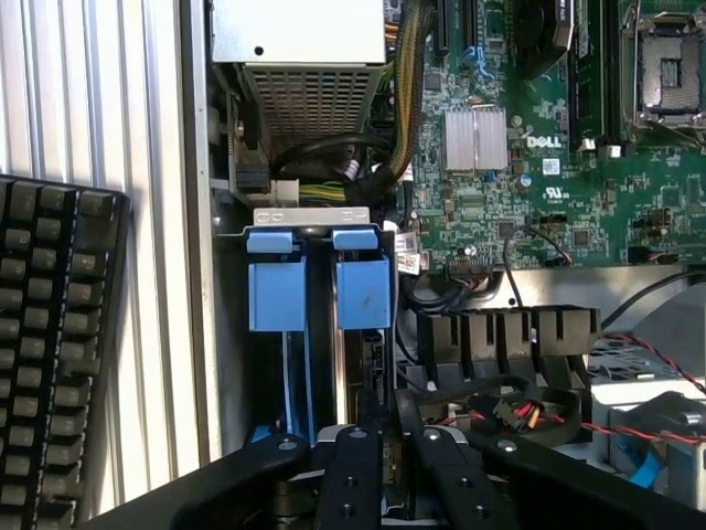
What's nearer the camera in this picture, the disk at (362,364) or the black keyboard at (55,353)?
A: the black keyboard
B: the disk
B
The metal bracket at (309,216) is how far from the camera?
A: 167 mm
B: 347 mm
A
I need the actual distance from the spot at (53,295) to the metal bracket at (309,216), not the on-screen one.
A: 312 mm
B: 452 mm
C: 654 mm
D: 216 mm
D
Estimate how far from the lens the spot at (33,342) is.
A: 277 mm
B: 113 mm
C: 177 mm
A
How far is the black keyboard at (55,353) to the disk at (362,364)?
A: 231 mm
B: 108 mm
A
